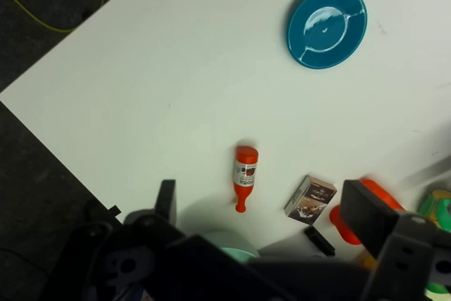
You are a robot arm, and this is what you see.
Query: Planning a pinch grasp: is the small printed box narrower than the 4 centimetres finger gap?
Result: no
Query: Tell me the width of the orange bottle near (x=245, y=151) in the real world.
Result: 3.2 centimetres
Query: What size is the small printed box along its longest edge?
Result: 7.9 centimetres
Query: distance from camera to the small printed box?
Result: 49.7 centimetres
